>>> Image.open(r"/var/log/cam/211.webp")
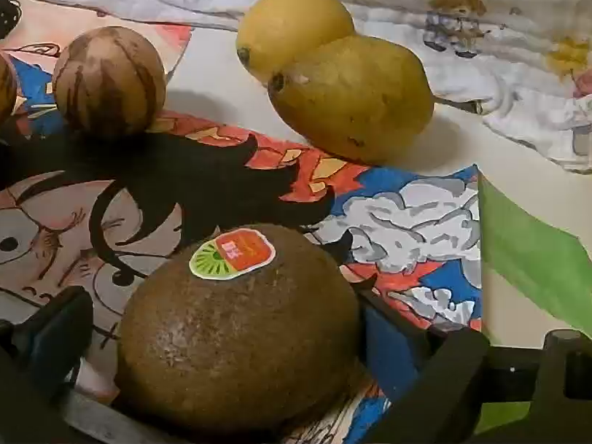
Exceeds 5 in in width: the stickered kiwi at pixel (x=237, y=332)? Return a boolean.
False

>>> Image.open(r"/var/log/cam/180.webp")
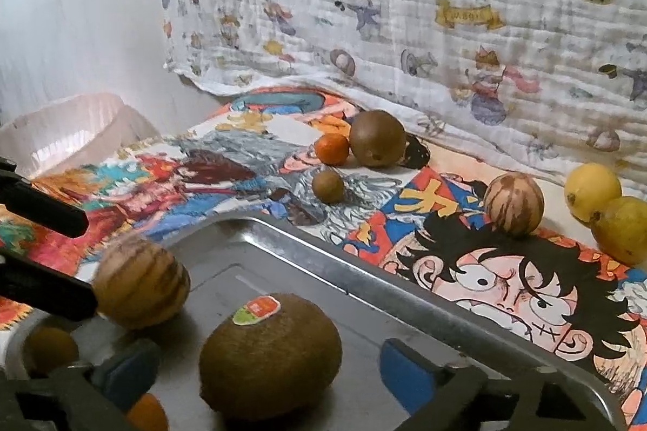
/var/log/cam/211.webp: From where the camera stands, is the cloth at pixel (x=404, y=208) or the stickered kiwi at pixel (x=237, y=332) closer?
The stickered kiwi.

